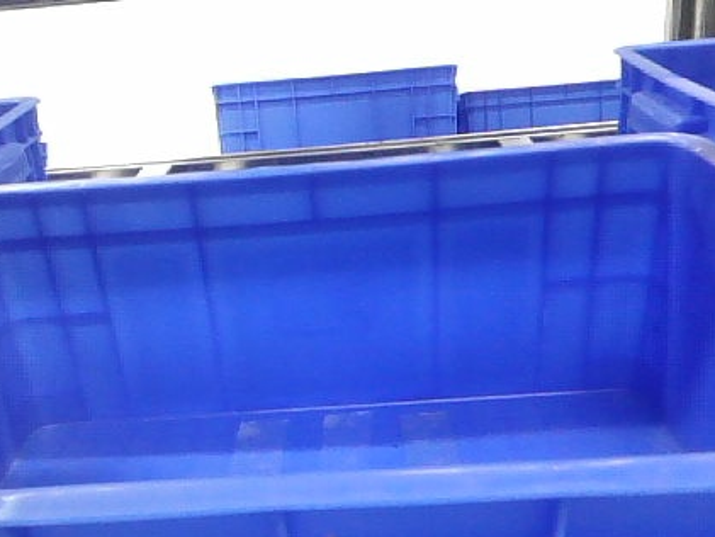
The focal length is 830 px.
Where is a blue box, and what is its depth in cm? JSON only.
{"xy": [542, 106], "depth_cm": 163.5}
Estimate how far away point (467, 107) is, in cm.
162.2
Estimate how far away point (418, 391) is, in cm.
52.9
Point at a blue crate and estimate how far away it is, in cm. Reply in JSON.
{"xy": [379, 106], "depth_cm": 139.1}
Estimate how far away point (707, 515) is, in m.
0.197
